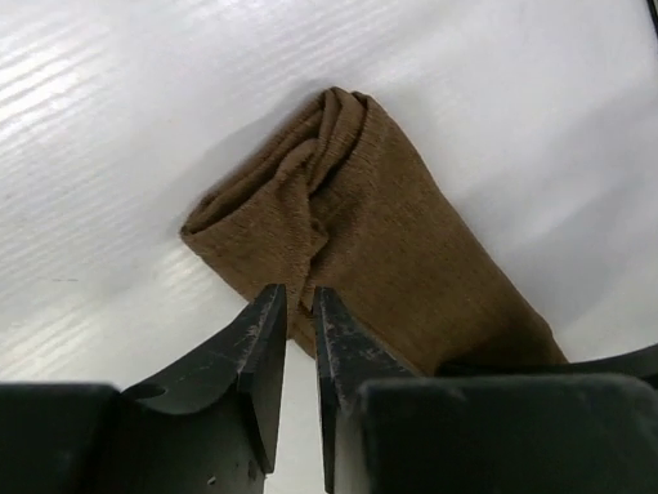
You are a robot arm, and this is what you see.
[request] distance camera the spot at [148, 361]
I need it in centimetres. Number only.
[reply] 20.5
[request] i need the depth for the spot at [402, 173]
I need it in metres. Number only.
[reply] 0.198
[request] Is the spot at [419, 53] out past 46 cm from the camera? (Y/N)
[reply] N.
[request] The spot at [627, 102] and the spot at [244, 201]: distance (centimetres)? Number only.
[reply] 18.9
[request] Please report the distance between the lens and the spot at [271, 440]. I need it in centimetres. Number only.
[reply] 11.3
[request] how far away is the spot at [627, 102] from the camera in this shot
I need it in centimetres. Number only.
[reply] 23.9
